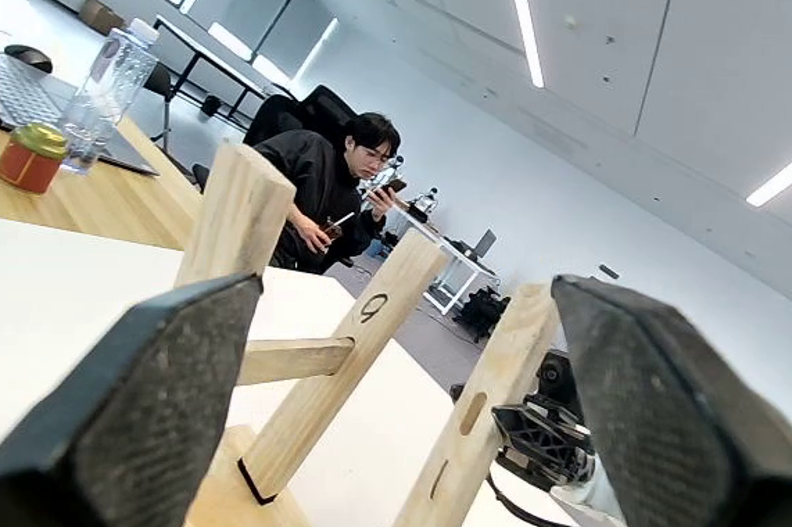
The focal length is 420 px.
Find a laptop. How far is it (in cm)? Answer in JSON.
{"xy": [15, 94], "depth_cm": 62.1}
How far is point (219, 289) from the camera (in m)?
0.080
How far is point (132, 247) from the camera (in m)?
0.492
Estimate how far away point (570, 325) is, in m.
0.086
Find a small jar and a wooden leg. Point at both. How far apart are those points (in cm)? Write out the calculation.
Small jar: at (33, 153), depth ≈ 45.9 cm
Wooden leg: at (379, 316), depth ≈ 28.6 cm
Difference in the image plane ≈ 41.2 cm
Depth difference = 45.9 - 28.6 = 17.3 cm
Total distance = √(difference in the image plane² + depth difference²) = √(41.2² + 17.3²) = 44.7 cm
